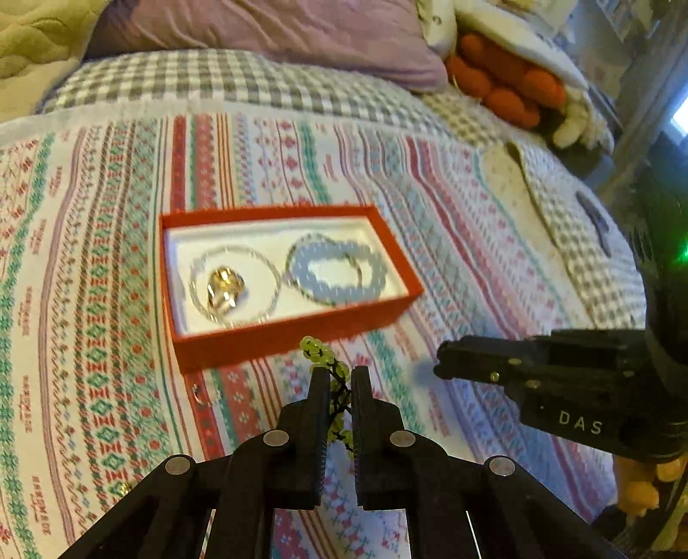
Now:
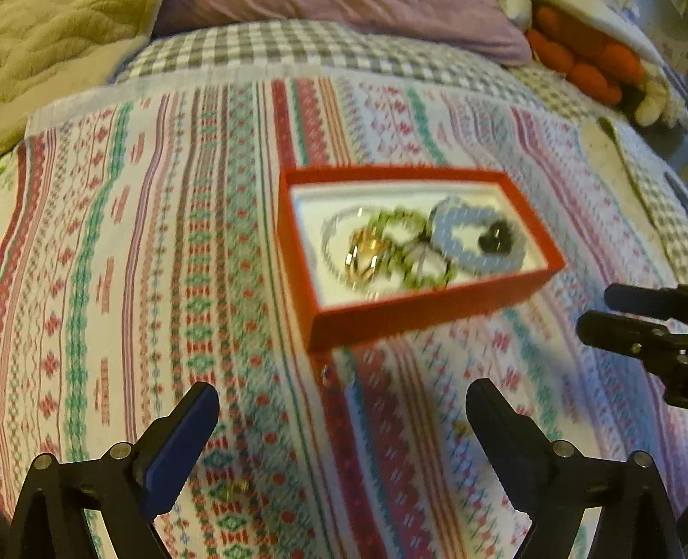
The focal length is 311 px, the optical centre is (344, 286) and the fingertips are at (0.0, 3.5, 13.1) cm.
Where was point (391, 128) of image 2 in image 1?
[277, 163]
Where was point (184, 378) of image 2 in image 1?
[85, 393]
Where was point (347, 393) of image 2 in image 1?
[215, 408]
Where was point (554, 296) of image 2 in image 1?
[425, 319]
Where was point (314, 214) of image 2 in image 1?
[186, 253]
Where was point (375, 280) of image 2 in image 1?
[233, 311]
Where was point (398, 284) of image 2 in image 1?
[254, 315]
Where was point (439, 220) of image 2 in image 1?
[298, 256]
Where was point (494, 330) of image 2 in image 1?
[355, 353]
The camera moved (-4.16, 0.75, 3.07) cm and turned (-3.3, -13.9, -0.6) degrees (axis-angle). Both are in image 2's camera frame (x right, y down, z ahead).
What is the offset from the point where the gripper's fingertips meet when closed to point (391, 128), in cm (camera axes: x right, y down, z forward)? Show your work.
In image 1: (277, 163)
Lens distortion: too large to triangulate
Depth ~ 27.8 cm
Right of the camera ~ 4.6 cm
Down from the camera ~ -15.7 cm
Offset = (right, down, depth) - fingertips = (4.6, -15.7, 27.8) - (0.0, 3.5, 13.1) = (4.6, -19.2, 14.7) cm
Would the fingertips close on that exact spot? no
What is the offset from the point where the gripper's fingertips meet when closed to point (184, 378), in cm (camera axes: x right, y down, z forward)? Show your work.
In image 1: (85, 393)
Lens distortion: too large to triangulate
Depth ~ 15.7 cm
Right of the camera ~ -9.3 cm
Down from the camera ~ 5.3 cm
Offset = (right, down, depth) - fingertips = (-9.3, 5.3, 15.7) - (0.0, 3.5, 13.1) = (-9.3, 1.8, 2.6) cm
Would the fingertips close on that exact spot? no
